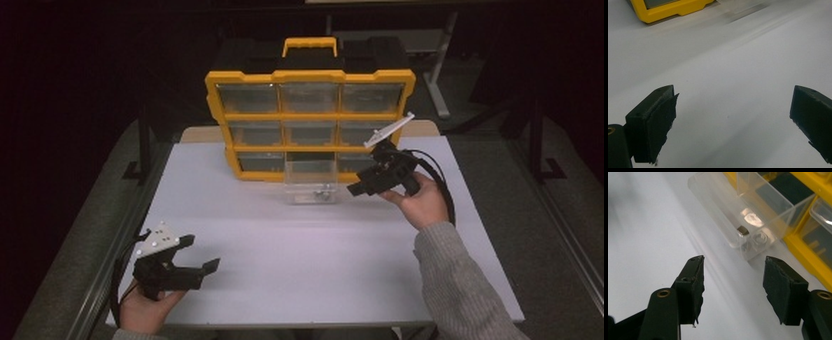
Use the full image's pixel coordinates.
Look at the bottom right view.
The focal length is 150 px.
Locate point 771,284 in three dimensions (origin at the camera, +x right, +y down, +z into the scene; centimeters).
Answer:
(3.1, 1.7, 9.2)

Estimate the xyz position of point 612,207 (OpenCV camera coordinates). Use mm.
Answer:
(-251, -114, 351)

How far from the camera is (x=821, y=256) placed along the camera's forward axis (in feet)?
0.728

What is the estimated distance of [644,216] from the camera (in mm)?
326

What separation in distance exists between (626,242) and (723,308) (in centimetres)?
23.5

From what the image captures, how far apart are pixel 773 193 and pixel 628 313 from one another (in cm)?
28.7

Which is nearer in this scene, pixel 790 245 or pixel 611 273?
pixel 790 245

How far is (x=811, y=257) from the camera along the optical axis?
0.227m

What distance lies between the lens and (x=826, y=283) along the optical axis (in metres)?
0.217

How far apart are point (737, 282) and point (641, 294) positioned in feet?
0.539

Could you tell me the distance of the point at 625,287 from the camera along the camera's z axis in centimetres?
26.9

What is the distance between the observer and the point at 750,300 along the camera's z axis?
0.231m

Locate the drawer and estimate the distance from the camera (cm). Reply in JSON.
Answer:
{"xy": [735, 214], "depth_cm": 29.2}

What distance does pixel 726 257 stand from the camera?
0.860 feet

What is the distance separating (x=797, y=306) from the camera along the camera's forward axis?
0.073 meters

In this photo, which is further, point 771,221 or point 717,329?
point 717,329

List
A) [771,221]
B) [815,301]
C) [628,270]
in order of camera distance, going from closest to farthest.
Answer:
[815,301] → [771,221] → [628,270]
